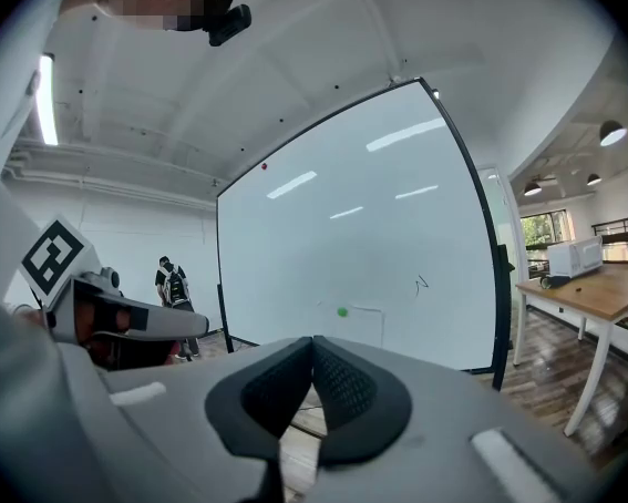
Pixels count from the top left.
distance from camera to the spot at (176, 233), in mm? Estimated at 2975 mm.
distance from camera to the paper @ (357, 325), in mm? Estimated at 466 mm.
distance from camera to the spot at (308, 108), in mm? Estimated at 2271 mm.
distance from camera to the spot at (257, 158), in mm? Estimated at 3263 mm.
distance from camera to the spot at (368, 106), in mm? Estimated at 448 mm.
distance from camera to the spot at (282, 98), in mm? Estimated at 2040 mm.
